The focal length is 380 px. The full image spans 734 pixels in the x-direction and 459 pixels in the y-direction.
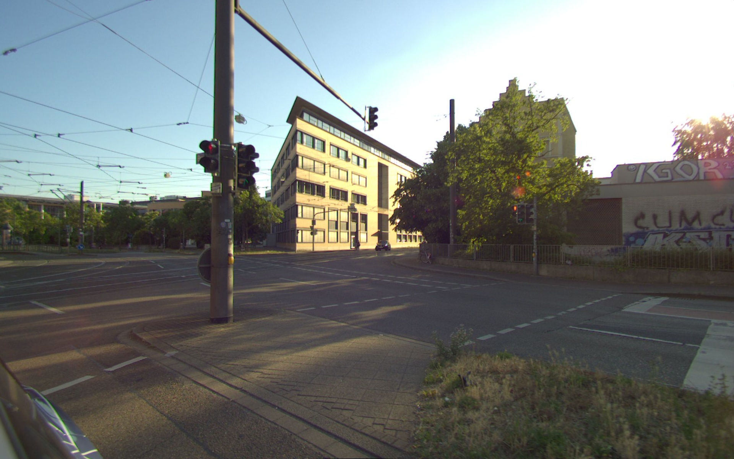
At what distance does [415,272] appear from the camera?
71.9ft

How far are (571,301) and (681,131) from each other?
51.0m

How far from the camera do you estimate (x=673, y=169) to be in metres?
24.1

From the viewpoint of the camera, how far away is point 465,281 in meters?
16.5

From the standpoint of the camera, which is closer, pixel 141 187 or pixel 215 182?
pixel 215 182

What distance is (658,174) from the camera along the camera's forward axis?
80.0 feet

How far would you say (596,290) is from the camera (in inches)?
536

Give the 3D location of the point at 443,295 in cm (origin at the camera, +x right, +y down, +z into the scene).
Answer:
(250, 198, 1160)

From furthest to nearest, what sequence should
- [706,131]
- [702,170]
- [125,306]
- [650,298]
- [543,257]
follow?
[706,131]
[702,170]
[543,257]
[650,298]
[125,306]

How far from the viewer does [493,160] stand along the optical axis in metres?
19.7

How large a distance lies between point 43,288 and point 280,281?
8533 mm

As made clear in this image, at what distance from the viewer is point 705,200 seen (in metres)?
22.1

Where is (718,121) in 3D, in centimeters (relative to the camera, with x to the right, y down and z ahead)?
(4234, -1226, 4521)

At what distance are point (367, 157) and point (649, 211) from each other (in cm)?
5667

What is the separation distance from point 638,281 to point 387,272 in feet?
37.8

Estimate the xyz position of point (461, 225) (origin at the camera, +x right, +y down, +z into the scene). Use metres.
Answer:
(6.81, -0.15, 26.04)

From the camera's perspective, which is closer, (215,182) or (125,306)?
(215,182)

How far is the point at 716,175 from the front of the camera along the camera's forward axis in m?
23.1

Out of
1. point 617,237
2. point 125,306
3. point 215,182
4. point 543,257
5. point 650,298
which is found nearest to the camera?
point 215,182

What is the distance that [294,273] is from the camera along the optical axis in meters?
20.3

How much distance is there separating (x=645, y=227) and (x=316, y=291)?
21.9m

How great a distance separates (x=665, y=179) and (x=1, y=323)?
31.7 m

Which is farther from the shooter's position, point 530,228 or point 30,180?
point 30,180
